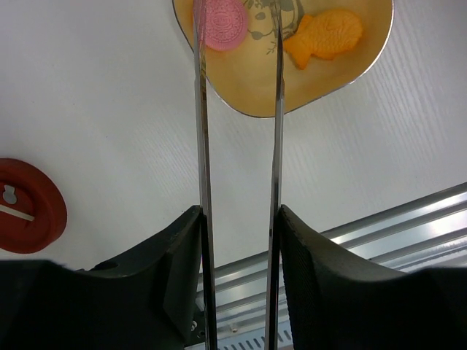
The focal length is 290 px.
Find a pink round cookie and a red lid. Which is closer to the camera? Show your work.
Pink round cookie: at (226, 29), depth ≈ 23.0 cm
Red lid: at (33, 209), depth ≈ 31.7 cm
Compare the depths: 23.0 < 31.7
Closer to the camera: pink round cookie
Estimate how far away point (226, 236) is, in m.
0.318
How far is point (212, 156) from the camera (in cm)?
28.6
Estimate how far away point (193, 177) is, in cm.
29.8
